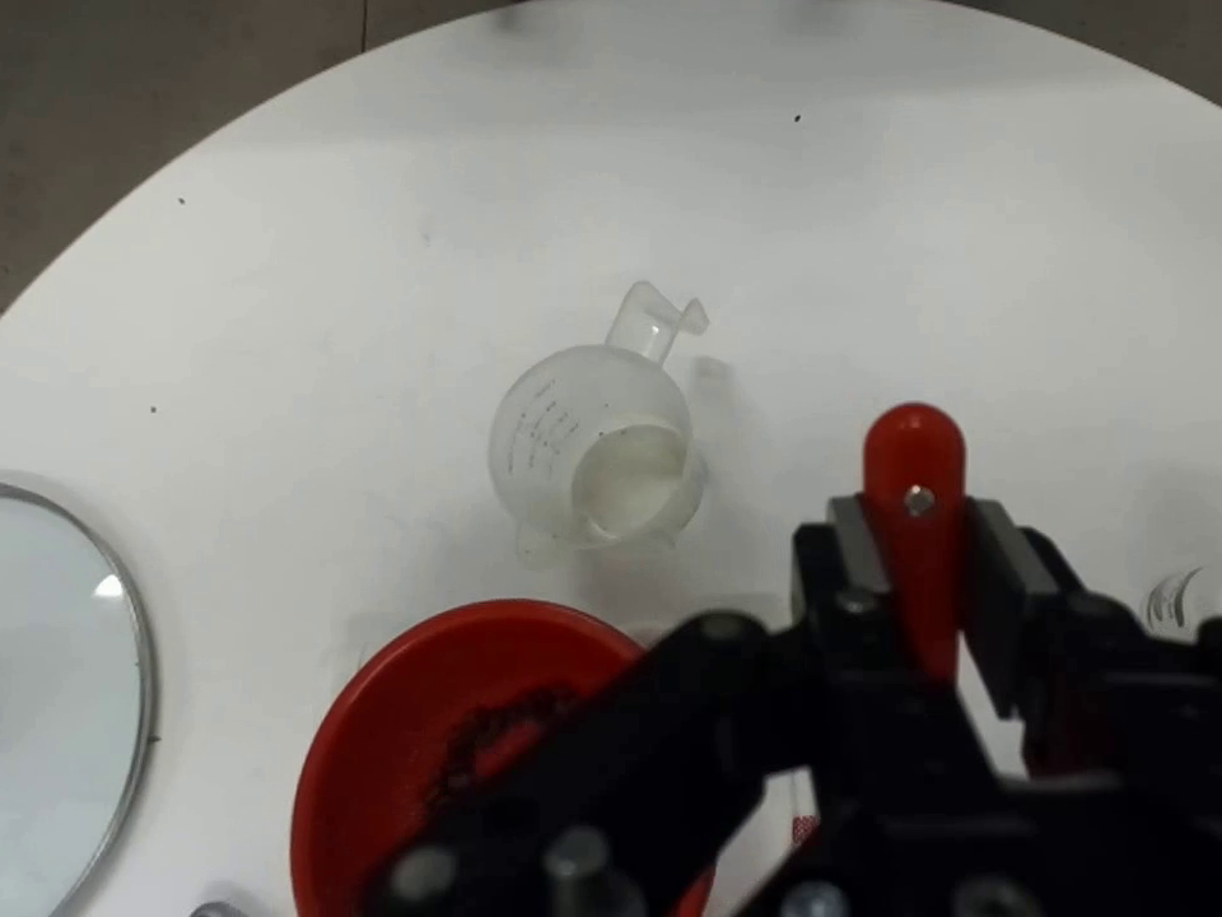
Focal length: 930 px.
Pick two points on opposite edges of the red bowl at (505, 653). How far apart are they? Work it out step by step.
Real size ≈ 13.6 cm
Opposite edges: (290, 849), (562, 606)
Size in the image = √((562 − 290)² + (849 − 606)²) = 365 px
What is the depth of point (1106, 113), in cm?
45.9
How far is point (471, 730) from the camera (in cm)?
40.5
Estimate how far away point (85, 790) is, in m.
0.44
